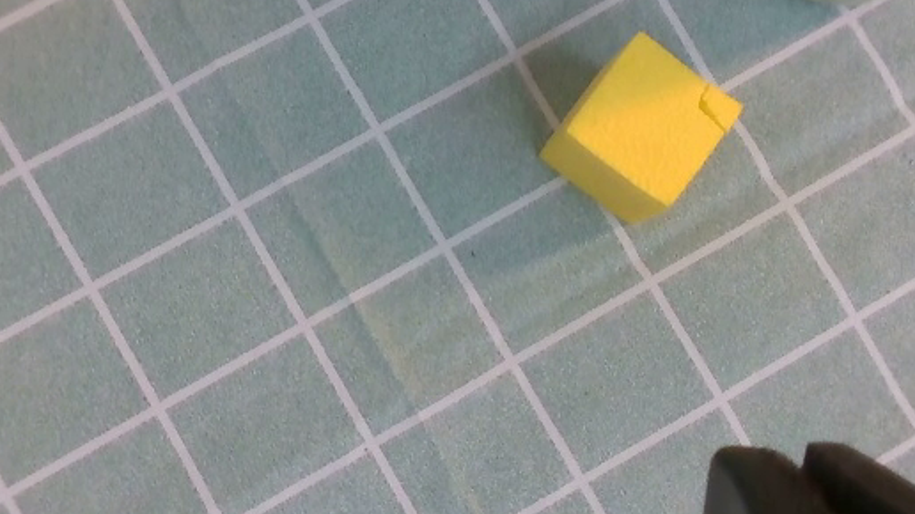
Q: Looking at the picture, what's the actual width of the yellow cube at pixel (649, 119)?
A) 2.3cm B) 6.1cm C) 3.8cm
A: C) 3.8cm
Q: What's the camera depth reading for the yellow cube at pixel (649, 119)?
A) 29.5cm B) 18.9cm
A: A) 29.5cm
